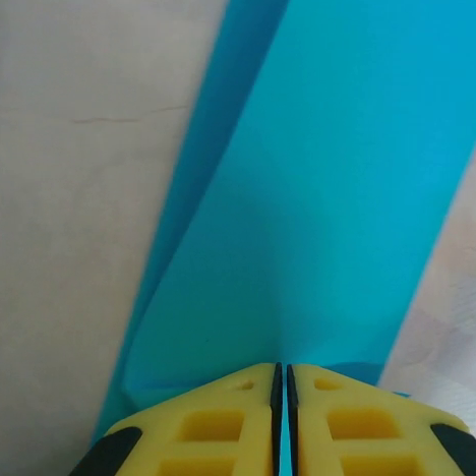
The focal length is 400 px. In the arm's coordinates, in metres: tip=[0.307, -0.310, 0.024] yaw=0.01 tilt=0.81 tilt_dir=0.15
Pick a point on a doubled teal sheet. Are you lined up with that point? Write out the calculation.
Doubled teal sheet: pixel (299, 257)
Spot straight below the gripper: (267, 373)
Gap right in the picture ≈ 0.009 m
Gap up in the picture ≈ 0.028 m
Picture right, in the arm's axes = (cos(yaw), sin(yaw)) = (cos(0.01), sin(0.01)) = (1.000, 0.010)
Picture up, in the arm's axes = (-sin(yaw), cos(yaw)) = (-0.010, 1.000)
Move = gap right × picture right + gap up × picture up = 0.009 × (1.000, 0.010) + 0.028 × (-0.010, 1.000) = (0.009, 0.028) m
Target = tip + move = (0.307, -0.310) + (0.009, 0.028) = (0.316, -0.282) m
Length of the move = √(0.009² + 0.028²) = 0.029 m
Lined up (within 0.02 m)? 0.029 ≥ 0.02, so no
